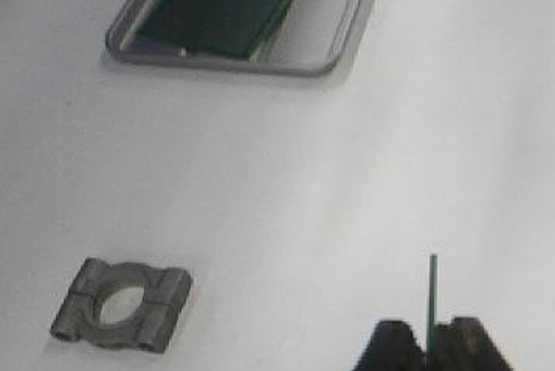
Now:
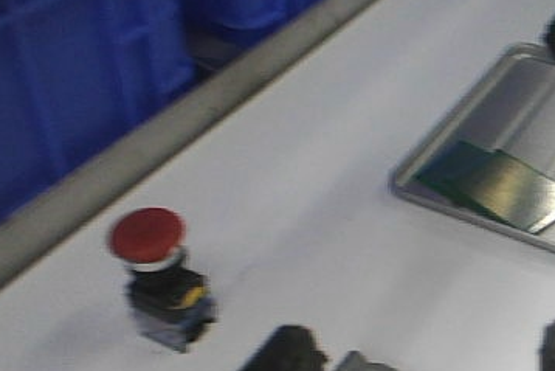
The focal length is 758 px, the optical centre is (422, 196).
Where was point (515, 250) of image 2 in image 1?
[262, 86]
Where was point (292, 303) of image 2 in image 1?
[15, 227]
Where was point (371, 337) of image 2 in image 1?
[113, 236]
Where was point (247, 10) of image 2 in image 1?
out of view
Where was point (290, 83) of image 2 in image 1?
out of view
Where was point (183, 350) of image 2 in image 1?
out of view
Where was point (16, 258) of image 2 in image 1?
out of view
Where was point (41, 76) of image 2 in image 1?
out of view
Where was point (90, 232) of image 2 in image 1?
out of view
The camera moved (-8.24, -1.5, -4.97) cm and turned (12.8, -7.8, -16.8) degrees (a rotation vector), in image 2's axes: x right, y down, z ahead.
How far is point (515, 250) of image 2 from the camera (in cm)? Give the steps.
Same point in image 1: (262, 86)
Lens distortion: small
Without the rotation = (262, 86) rotated by (-12.8, 7.8, 16.8) degrees = (381, 229)
Disparity in x = 381 - 515 = -134 px
Pixels from centre = 381 - 422 = -41 px
Depth = (focal length * move right - pixels from centre * move ahead) / disparity = (758 * (-8.24) - (-41) * (-4.97)) / (-134) = (-6245.92 - 203.77) / (-134) = -6449.69 / (-134) = 48.1 cm
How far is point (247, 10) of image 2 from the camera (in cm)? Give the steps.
Same point in image 1: out of view, so can't triangulate
Estimated depth ~ 61.7 cm
